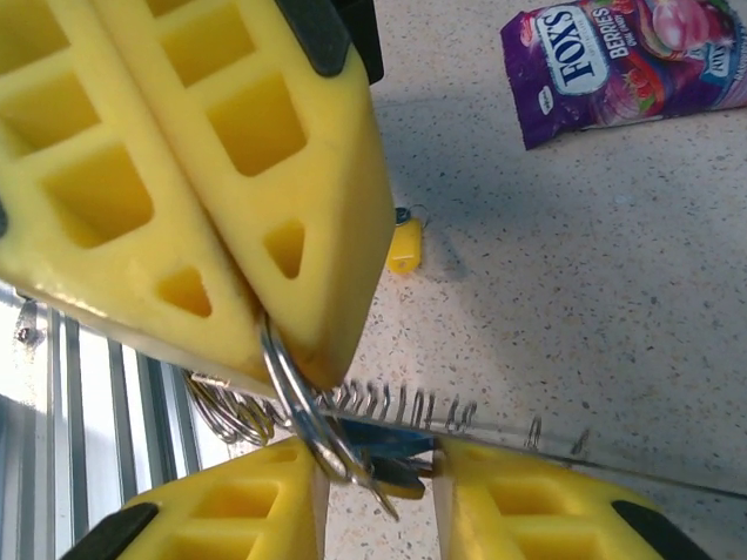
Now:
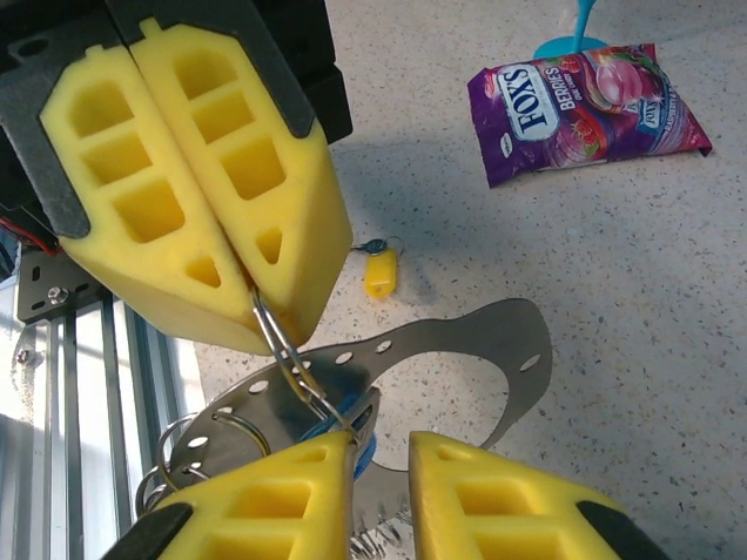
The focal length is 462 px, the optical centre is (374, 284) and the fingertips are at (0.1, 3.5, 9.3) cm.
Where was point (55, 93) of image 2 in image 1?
out of view
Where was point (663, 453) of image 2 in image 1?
[726, 455]
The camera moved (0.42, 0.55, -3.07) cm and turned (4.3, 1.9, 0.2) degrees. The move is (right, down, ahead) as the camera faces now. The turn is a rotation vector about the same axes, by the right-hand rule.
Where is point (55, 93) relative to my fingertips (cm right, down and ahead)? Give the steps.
In image 1: out of view, so can't triangulate
Depth ≈ 8.5 cm
Right of the camera = (x - centre x) · depth / focal length = (55 - 374) · 8.5 / 462 = -5.9 cm
Down from the camera = (y - centre y) · depth / focal length = (93 - 284) · 8.5 / 462 = -3.5 cm
Offset = (right, down, depth) - fingertips = (-5.9, -3.5, 8.5) - (0.1, 3.5, 9.3) = (-6.0, -7.0, -0.8) cm
Would closing now pinch that exact spot? no
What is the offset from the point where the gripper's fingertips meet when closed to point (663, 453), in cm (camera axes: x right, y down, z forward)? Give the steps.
In image 1: (726, 455)
Lens distortion: small
Corrected for the turn = (726, 455) rotated by (-4.3, -1.9, -0.2) degrees = (713, 490)
Shift in x = 713 - 663 = 50 px
Pixels from centre = 713 - 374 = 339 px
Depth = (focal length · move right - pixels from centre · move ahead) / shift = (462 · 0.42 - 339 · (-3.07)) / 50 = (194.04 - (-1040.73)) / 50 = 1234.77 / 50 = 24.7 cm
Right of the camera ≈ 15.7 cm
Down from the camera ≈ 9.2 cm
Offset = (right, down, depth) - fingertips = (15.7, 9.2, 24.7) - (0.1, 3.5, 9.3) = (15.6, 5.7, 15.4) cm
Would closing now pinch that exact spot? no
